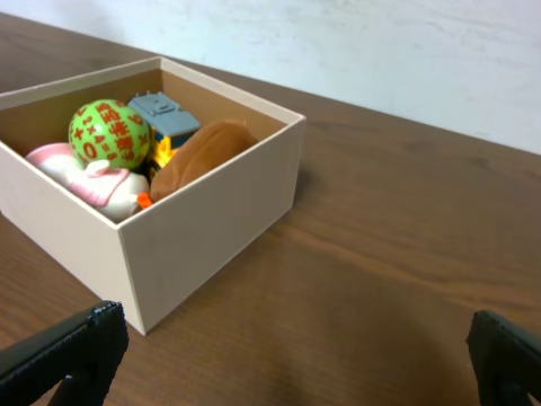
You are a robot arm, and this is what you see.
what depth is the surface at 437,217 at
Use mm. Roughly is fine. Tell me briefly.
386 millimeters or so.
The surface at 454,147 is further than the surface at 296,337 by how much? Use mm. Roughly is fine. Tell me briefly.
About 252 millimeters.
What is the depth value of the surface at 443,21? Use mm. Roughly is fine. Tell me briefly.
Close to 481 millimeters.
